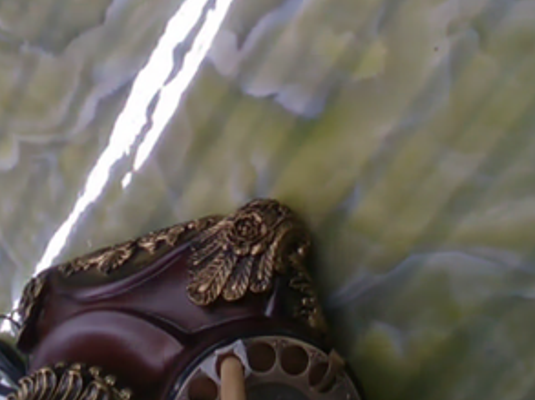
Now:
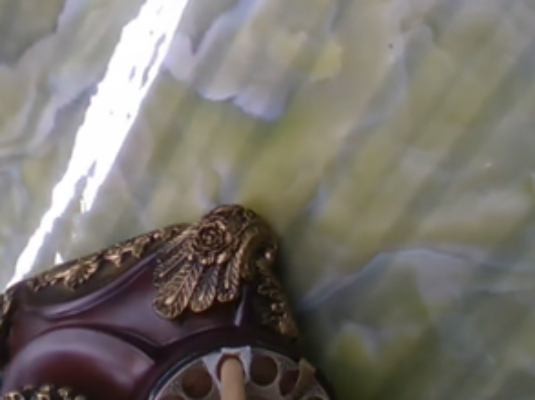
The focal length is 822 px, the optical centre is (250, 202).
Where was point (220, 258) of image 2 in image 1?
[254, 249]
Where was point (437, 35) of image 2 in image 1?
[483, 40]
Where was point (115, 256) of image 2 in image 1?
[149, 244]
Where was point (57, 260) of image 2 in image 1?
[89, 247]
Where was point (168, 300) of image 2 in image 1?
[202, 287]
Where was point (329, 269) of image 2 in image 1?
[361, 266]
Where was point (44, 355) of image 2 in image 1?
[75, 335]
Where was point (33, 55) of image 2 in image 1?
[79, 45]
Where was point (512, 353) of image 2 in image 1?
out of view
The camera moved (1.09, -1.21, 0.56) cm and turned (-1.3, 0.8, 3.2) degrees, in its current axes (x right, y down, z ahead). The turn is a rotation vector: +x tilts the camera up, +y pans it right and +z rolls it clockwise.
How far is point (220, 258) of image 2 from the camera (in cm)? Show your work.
Same point in image 1: (254, 249)
Lens distortion: small
Corrected for the turn = (254, 249) rotated by (1.3, -0.8, -3.2) degrees = (245, 230)
Parallax in y = 230 - 258 = -28 px
Pixels from centre = 230 - 202 = 28 px
Depth = (focal length * move down - pixels from centre * move ahead) / parallax = (822 * (-1.21) - 28 * 0.56) / (-28) = (-994.62 - 15.68) / (-28) = -1010.3 / (-28) = 36.1 cm
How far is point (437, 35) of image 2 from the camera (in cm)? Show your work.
Same point in image 1: (483, 40)
Lens distortion: small
Corrected for the turn = (483, 40) rotated by (1.3, -0.8, -3.2) degrees = (462, 9)
Parallax in y = 9 - 35 = -26 px
Pixels from centre = 9 - 202 = -193 px
Depth = (focal length * move down - pixels from centre * move ahead) / parallax = (822 * (-1.21) - (-193) * 0.56) / (-26) = (-994.62 - (-108.08)) / (-26) = -886.54 / (-26) = 34.1 cm
